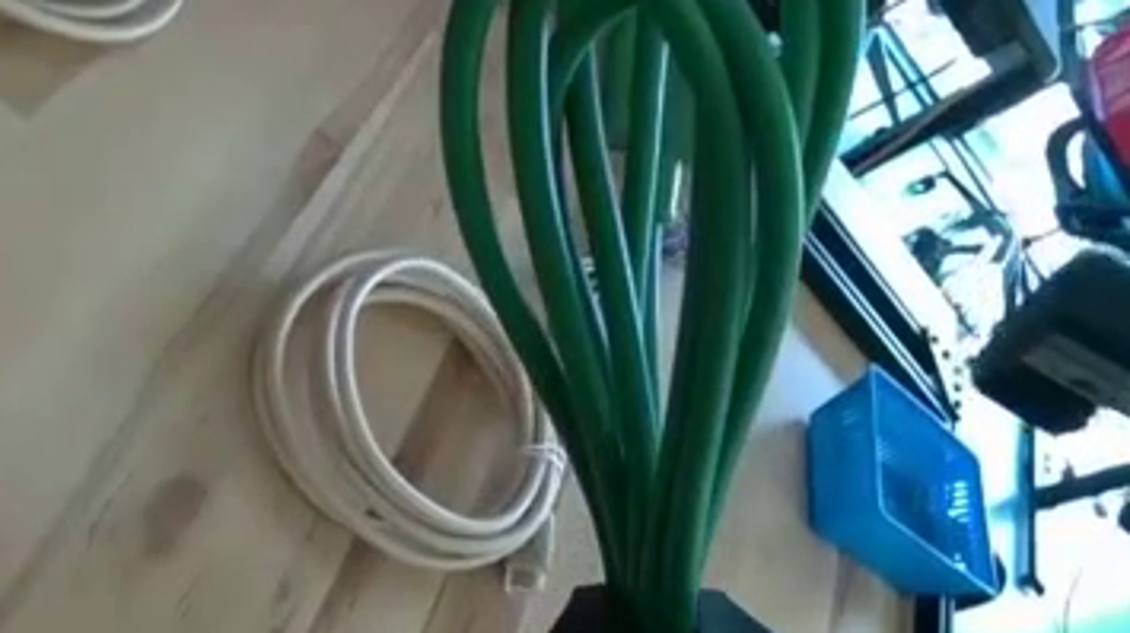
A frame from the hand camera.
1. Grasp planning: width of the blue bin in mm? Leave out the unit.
172
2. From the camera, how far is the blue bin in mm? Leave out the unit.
665
